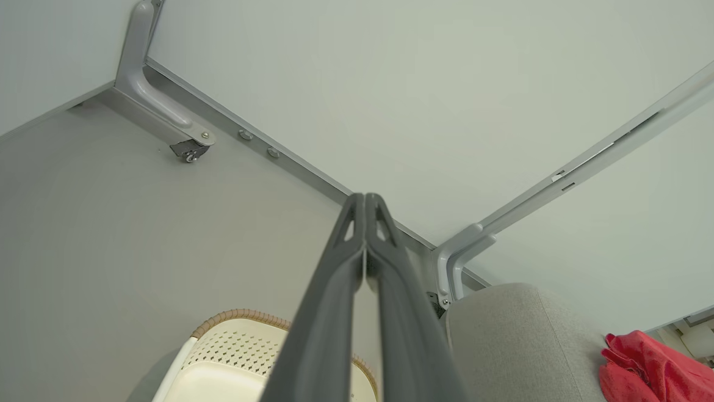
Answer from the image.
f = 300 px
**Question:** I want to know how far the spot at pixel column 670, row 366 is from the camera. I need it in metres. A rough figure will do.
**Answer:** 0.43 metres

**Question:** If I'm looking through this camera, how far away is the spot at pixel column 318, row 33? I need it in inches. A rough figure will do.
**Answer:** 22 inches

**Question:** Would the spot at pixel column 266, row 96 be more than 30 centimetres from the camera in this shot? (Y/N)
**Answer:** Y

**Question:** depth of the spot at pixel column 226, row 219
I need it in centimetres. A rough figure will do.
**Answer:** 61 centimetres

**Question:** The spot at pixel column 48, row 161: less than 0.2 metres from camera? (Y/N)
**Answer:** N

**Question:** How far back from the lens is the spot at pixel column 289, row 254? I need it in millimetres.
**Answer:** 661 millimetres

